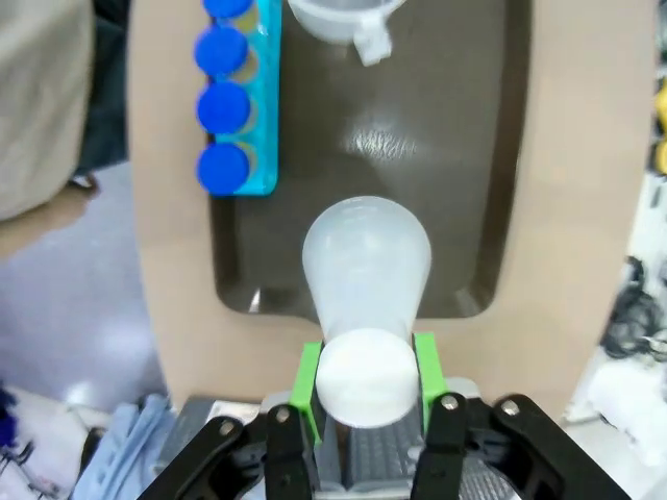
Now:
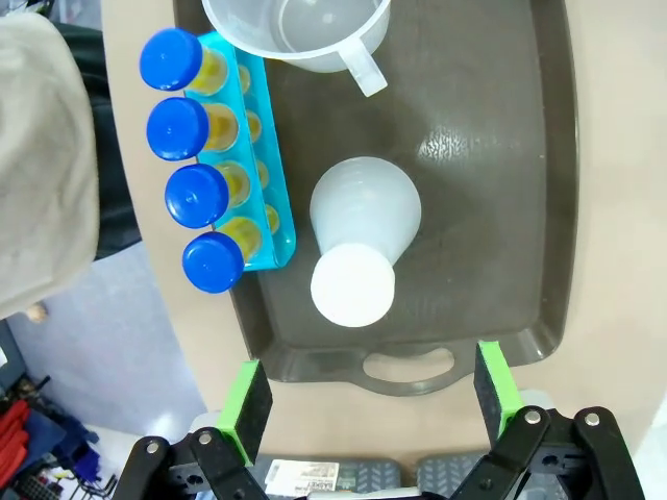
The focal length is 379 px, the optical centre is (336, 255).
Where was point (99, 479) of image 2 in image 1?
[16, 445]
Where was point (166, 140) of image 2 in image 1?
[210, 56]
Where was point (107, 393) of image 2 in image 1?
[30, 352]
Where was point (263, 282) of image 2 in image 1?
[238, 215]
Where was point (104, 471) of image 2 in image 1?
[22, 436]
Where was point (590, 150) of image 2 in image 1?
[533, 143]
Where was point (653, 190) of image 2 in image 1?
[584, 186]
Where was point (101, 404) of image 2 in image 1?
[23, 364]
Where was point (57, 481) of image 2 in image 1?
out of view
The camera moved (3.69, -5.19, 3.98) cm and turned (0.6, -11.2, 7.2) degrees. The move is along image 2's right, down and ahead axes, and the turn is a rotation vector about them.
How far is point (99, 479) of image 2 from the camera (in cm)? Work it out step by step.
In image 1: (16, 445)
Lens distortion: too large to triangulate
Depth by eye ≈ 225.6 cm
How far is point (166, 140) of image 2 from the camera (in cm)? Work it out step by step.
In image 1: (210, 56)
Lens distortion: too large to triangulate
Depth by eye ≈ 17.5 cm
